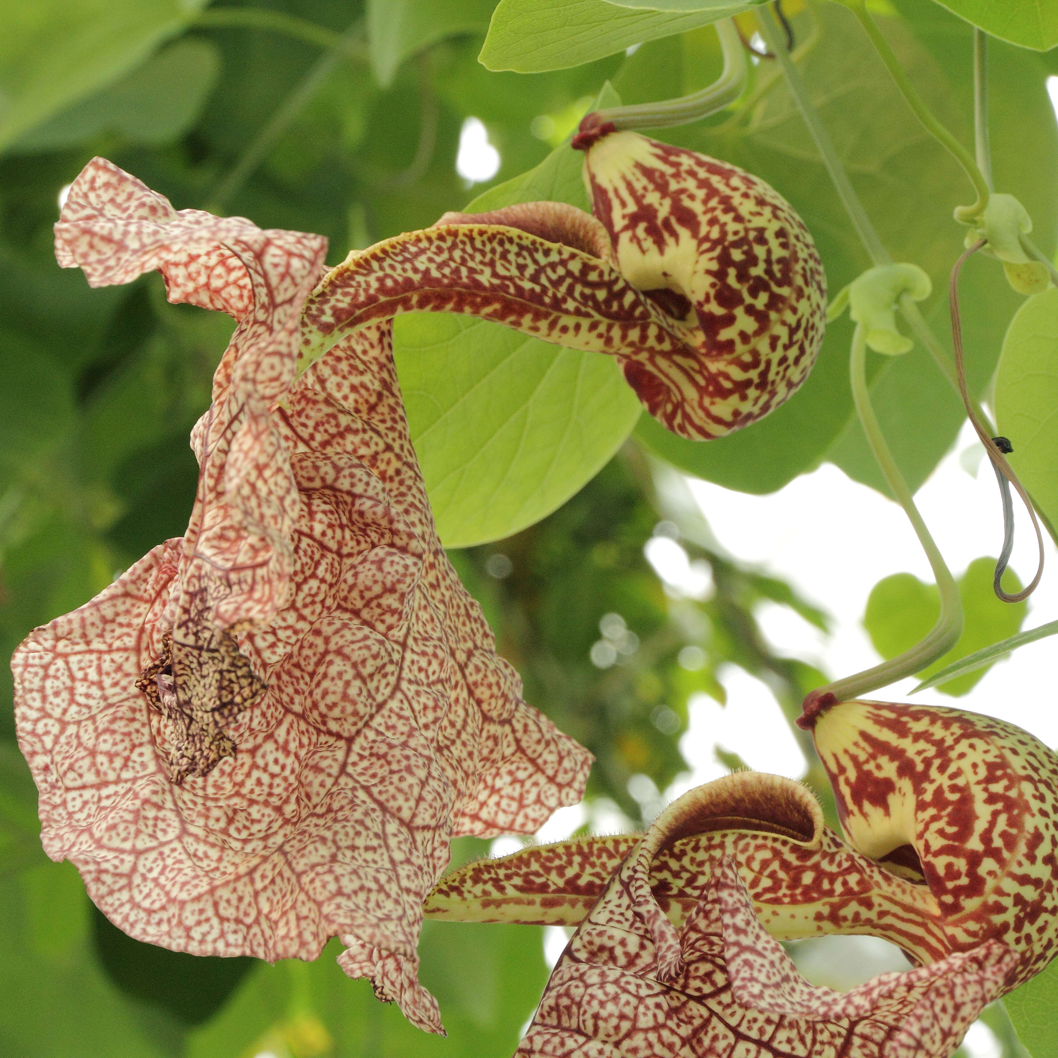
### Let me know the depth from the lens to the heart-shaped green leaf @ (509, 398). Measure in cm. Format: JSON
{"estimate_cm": 26.0}

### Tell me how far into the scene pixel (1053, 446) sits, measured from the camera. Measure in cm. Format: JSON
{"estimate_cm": 24.7}

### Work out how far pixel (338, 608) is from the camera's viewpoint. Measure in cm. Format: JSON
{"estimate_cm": 18.6}

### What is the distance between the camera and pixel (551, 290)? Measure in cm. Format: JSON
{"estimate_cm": 18.9}

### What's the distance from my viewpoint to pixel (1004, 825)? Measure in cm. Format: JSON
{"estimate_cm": 18.0}

